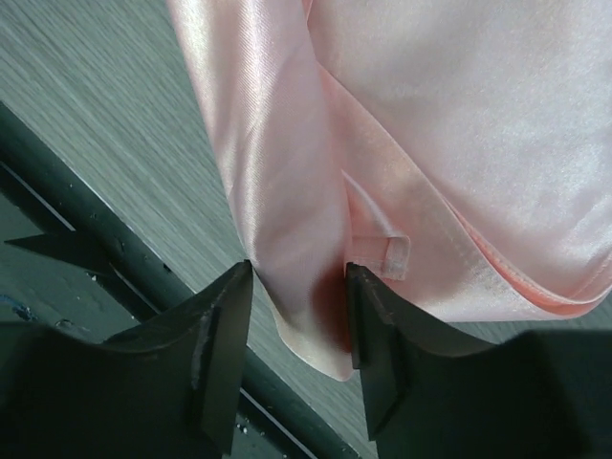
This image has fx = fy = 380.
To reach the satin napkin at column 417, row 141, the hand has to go right.
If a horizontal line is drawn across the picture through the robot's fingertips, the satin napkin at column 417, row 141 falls above it.
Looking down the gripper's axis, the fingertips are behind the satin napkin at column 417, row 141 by 3 centimeters.
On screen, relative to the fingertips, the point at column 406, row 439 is lower.
